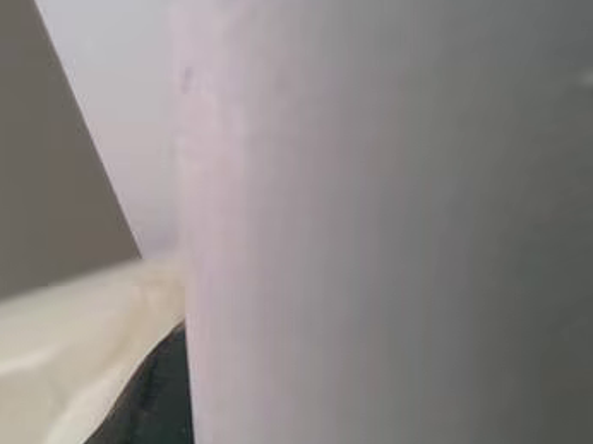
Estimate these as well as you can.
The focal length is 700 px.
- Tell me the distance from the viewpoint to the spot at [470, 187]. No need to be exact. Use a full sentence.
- From the lens, the spot at [470, 187] is about 0.05 meters away.
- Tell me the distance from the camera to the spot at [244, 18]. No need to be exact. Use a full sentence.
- From the lens, the spot at [244, 18] is about 0.05 meters away.
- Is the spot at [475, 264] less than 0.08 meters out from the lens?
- Yes.
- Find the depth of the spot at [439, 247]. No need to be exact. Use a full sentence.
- The spot at [439, 247] lies at roughly 0.05 meters from the camera.
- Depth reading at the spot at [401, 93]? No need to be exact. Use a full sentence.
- Along the camera's viewing axis, the spot at [401, 93] is 0.05 meters out.
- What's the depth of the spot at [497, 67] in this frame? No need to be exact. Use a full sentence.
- The distance from the camera to the spot at [497, 67] is 0.05 meters.
